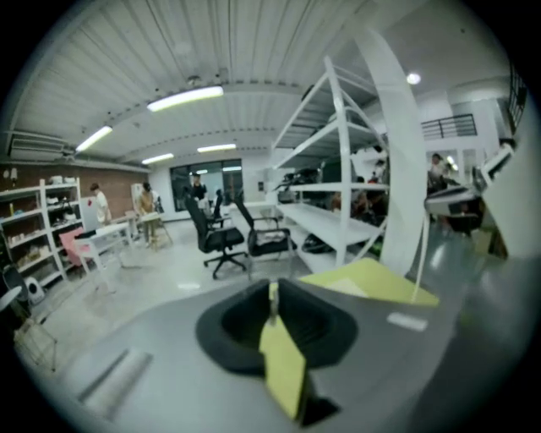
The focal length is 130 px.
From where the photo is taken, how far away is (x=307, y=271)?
1.499 m

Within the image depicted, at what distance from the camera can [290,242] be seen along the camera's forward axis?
122.0 cm

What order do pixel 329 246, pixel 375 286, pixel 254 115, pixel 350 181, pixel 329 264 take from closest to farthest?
pixel 375 286 < pixel 350 181 < pixel 329 264 < pixel 329 246 < pixel 254 115

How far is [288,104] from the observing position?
7.374ft

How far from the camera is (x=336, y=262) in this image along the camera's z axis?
85.6cm

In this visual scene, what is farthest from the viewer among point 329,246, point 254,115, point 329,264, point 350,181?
point 254,115

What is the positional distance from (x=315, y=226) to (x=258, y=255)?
65.4 centimetres

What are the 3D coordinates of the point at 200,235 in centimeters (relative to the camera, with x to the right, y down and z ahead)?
(-83.9, 21.1, 139.0)

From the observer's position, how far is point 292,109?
96.36 inches

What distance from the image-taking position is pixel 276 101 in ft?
7.040

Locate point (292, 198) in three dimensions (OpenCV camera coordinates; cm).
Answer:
(95.7, -87.3, 559.9)

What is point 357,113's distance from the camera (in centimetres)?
71.8

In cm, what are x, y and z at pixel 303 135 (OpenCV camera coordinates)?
(50.5, -131.7, 180.2)

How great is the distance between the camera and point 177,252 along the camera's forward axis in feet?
7.021

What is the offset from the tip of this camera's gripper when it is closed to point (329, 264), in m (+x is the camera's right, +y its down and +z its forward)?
(0.619, 0.453, 1.160)

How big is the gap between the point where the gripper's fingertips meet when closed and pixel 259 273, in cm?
156.1

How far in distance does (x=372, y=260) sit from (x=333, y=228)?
0.664 m

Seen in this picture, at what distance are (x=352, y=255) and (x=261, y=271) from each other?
112.8 centimetres

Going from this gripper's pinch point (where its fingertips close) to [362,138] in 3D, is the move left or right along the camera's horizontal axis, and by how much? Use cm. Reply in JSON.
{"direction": "right", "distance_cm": 76.2}

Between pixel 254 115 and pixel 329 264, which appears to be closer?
pixel 329 264

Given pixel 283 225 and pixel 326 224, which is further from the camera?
pixel 283 225

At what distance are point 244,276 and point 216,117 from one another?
3477mm

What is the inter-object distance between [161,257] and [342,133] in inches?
122.67

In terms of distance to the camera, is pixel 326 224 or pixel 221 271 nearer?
pixel 326 224

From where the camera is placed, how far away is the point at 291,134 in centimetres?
171.4

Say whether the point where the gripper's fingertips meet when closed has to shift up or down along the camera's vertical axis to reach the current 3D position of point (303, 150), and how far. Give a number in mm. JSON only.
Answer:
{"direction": "up", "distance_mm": 741}

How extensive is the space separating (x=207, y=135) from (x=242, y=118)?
1.377 m
